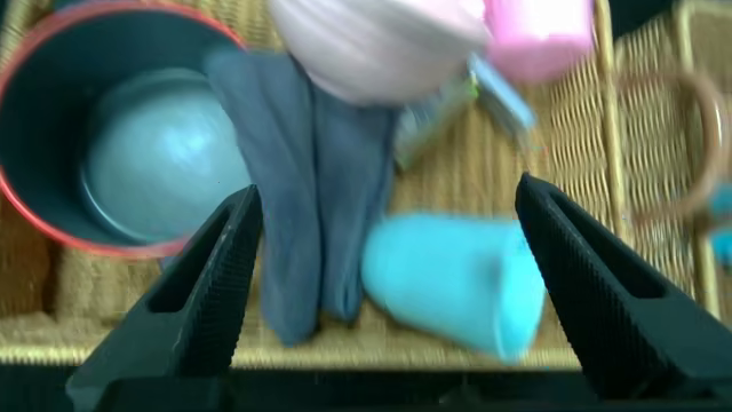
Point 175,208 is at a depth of 25.3 centimeters.
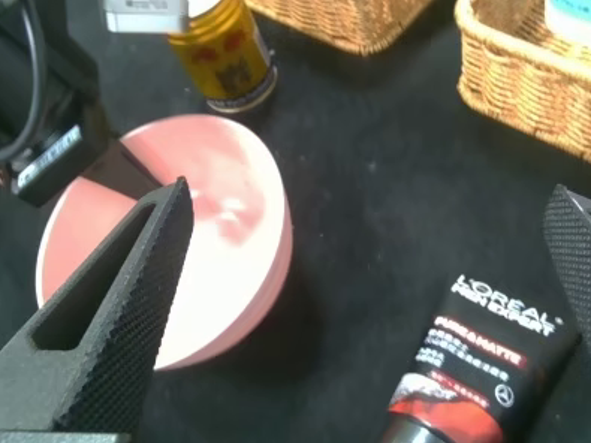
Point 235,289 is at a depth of 31.8 centimeters.
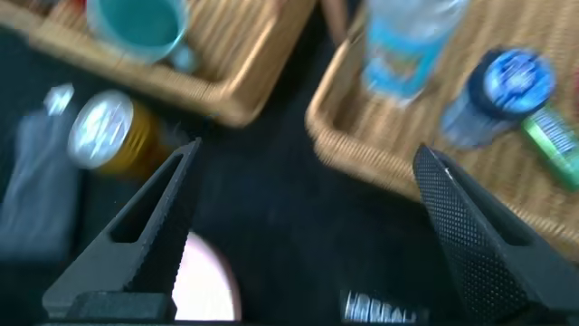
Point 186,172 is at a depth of 10.7 centimeters.
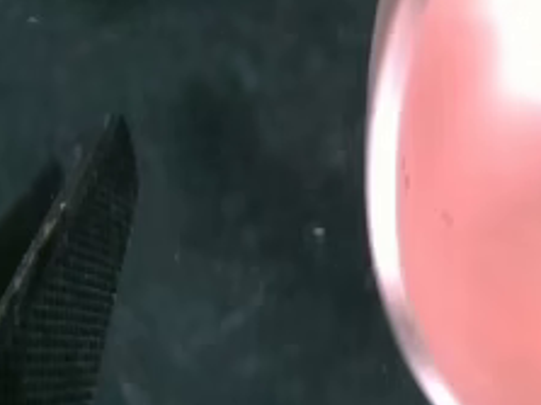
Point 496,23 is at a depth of 13.9 centimeters.
